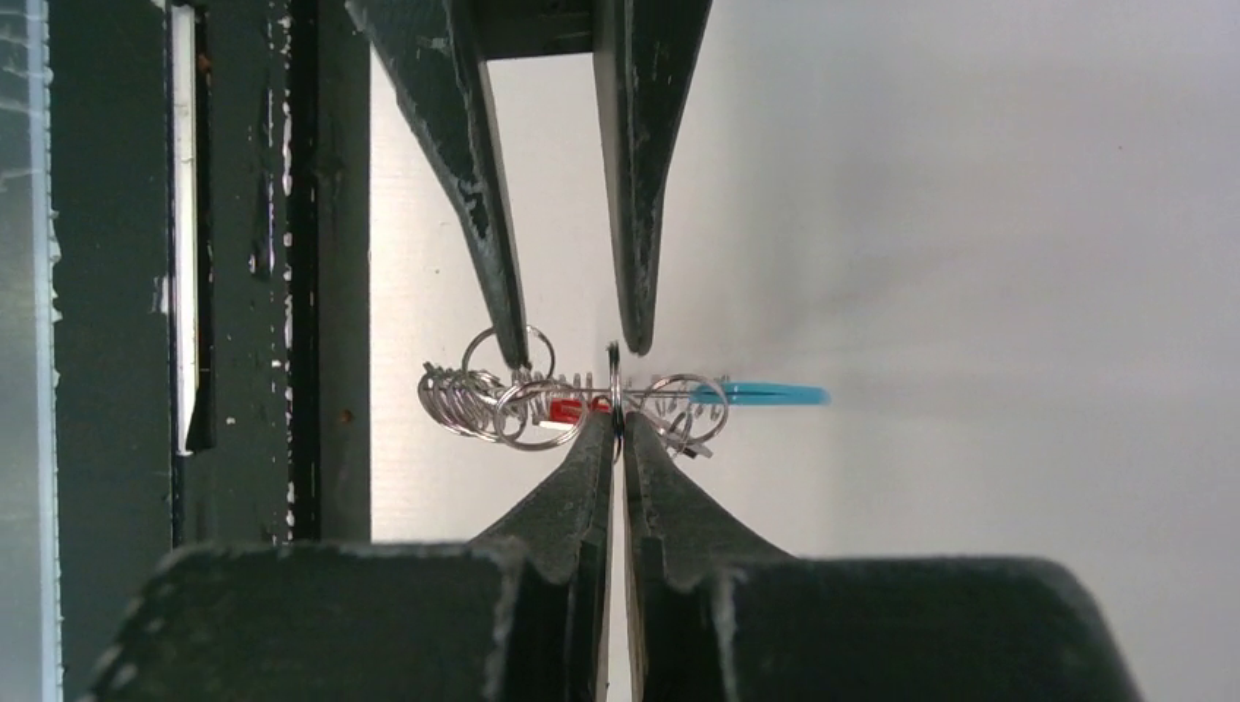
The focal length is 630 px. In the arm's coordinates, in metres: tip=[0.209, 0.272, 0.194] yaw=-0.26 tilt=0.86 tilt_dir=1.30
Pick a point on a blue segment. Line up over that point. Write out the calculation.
Blue segment: at (746, 394)
Spot straight below the gripper: (615, 371)
Error right in the picture ≈ 0.071 m
Error up in the picture ≈ -0.012 m
Picture right, in the arm's axes = (cos(yaw), sin(yaw)) = (cos(-0.26), sin(-0.26)) = (0.966, -0.257)
Picture up, in the arm's axes = (-sin(yaw), cos(yaw)) = (0.257, 0.966)
Move = error right · picture right + error up · picture up = 0.071 · (0.966, -0.257) + (-0.012) · (0.257, 0.966) = (0.066, -0.030) m
Goal = tip + move = (0.209, 0.272) + (0.066, -0.030) = (0.275, 0.242) m
Length of the move = √(0.066² + (-0.030)²) = 0.072 m
Already lined up (within 0.02 m)? 0.072 ≥ 0.02, so no
